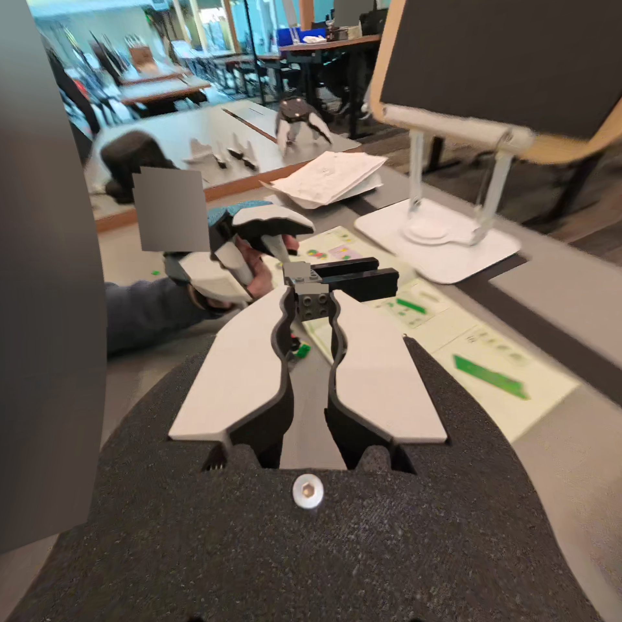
Q1. Give the 3D distance separating the surface at column 148, row 96 and the surface at column 102, row 97. Answer in mm.
A1. 678 mm.

Q2. the depth at the surface at column 582, row 256, in mm?
A2. 367 mm.

Q3. which is nearer, the surface at column 102, row 97 or the surface at column 359, row 339
A3. The surface at column 359, row 339.

Q4. Which has the lower depth value, the surface at column 329, row 409 or the surface at column 148, row 96?
A4. The surface at column 329, row 409.

Q5. Estimate the distance from the camera to the surface at column 567, row 75. Answer in mm.
A5. 220 mm.

Q6. Depth estimate for the surface at column 475, row 409, please. Answer in mm.
A6. 69 mm.

